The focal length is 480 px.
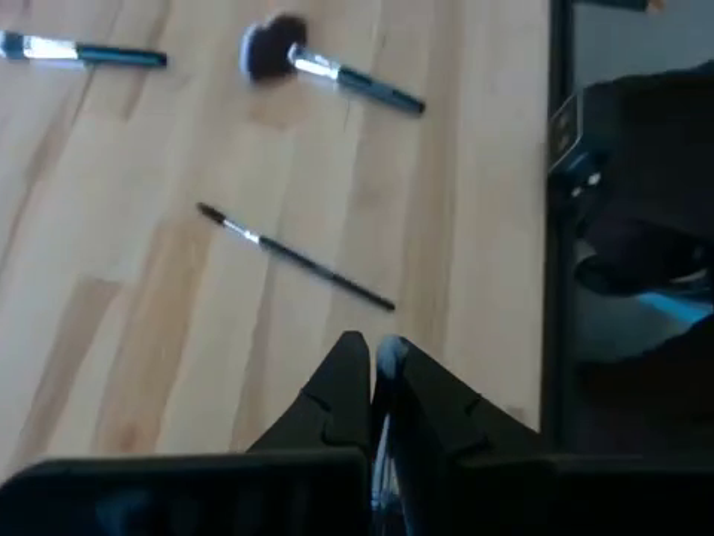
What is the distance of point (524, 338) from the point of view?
1.018 feet

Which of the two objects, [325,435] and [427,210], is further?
[427,210]

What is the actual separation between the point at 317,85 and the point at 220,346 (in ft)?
0.695

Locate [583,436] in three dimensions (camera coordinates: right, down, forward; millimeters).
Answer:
(136, 102, 293)

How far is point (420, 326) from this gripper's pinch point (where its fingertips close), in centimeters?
20.6

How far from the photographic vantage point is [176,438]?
288mm

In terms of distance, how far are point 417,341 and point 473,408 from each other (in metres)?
0.240

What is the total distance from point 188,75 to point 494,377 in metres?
0.321

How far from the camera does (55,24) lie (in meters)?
0.393

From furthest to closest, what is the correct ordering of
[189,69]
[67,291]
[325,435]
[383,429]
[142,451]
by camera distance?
[189,69] > [67,291] > [142,451] > [383,429] > [325,435]

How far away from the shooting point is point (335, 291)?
1.049 feet

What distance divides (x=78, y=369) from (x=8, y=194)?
148 mm

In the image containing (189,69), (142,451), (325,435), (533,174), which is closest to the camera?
(325,435)

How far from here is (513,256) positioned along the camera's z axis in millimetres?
329

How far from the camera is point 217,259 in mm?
326

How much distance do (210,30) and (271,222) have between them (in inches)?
7.27

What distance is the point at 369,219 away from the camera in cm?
33.7

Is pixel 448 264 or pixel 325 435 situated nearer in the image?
pixel 325 435

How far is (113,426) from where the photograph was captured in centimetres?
28.9

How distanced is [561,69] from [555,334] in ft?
0.699

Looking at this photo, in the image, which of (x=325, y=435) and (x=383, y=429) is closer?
(x=325, y=435)

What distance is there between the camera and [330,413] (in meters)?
0.069

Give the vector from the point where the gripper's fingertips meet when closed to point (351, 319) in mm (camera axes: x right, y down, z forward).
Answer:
(-9, 13, 204)

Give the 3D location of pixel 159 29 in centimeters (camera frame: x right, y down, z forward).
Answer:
(-16.4, -19.9, 39.3)

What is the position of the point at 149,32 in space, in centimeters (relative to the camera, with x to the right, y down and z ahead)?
(-17.3, -19.6, 39.2)

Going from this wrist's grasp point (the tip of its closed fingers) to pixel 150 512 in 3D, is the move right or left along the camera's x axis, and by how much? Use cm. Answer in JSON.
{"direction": "left", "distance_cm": 2.1}

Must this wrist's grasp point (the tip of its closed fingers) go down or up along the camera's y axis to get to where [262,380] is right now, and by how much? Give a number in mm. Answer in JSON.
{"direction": "down", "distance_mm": 51}
